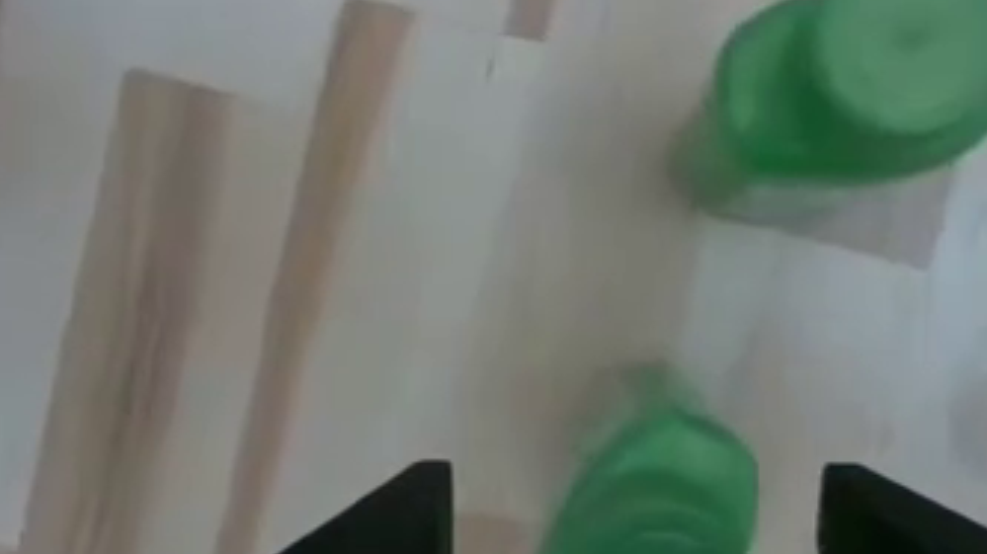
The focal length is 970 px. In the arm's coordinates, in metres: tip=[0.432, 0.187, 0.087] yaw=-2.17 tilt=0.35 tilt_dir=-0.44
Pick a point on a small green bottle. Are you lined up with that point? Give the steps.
Small green bottle: pixel (858, 90)
Spot straight below the gripper: (637, 497)
Error right in the image ~ 0.023 m
Error up in the image ~ 0.045 m
Image right, in the arm's axes = (cos(yaw), sin(yaw)) = (cos(-2.17), sin(-2.17)) = (-0.564, -0.826)
Image up, in the arm's axes = (-sin(yaw), cos(yaw)) = (0.826, -0.564)
Move = error right * image right + error up * image up = 0.023 * (-0.564, -0.826) + 0.045 * (0.826, -0.564) = (0.024, -0.044) m
Target = tip + move = (0.432, 0.187) + (0.024, -0.044) = (0.456, 0.143) m
Distance to move = sqrt(0.024**2 + (-0.044)**2) = 0.050 m
Lined up (within 0.02 m)? 0.050 >= 0.02, so no
